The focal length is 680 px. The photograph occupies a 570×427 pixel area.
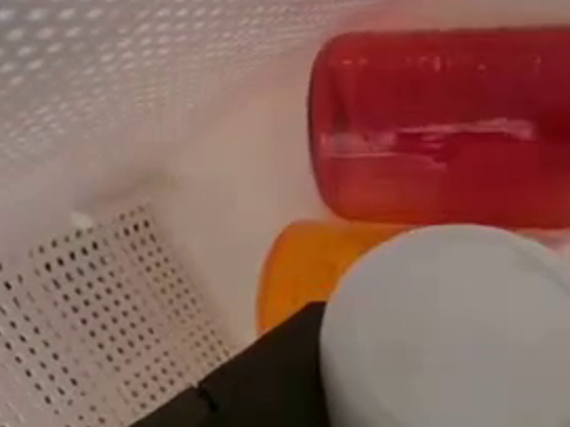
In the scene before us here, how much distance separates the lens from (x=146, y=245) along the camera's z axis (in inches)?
8.39

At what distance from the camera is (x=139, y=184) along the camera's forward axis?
0.678 feet

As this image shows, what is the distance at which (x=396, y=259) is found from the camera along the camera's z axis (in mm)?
93

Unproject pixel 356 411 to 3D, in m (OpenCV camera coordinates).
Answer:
(0.009, 0.024, 0.083)

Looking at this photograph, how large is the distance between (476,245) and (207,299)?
0.429 feet

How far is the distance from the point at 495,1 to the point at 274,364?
104 mm

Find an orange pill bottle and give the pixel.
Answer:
(299,268)

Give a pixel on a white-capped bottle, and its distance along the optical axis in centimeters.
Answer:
[472,362], 8.3 centimeters

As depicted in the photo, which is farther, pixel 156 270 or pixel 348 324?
pixel 156 270

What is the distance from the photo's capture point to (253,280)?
202mm

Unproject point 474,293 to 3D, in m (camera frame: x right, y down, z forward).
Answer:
(0.025, 0.011, 0.089)

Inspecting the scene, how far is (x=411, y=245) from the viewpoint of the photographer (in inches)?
3.72

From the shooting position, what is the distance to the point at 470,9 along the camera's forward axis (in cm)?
15.1

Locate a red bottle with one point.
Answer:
[518,127]

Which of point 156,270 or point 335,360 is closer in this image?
point 335,360

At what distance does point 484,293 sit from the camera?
0.290ft

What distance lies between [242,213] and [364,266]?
106 millimetres

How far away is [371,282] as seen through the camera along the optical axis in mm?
92

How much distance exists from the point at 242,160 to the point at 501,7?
0.080 meters
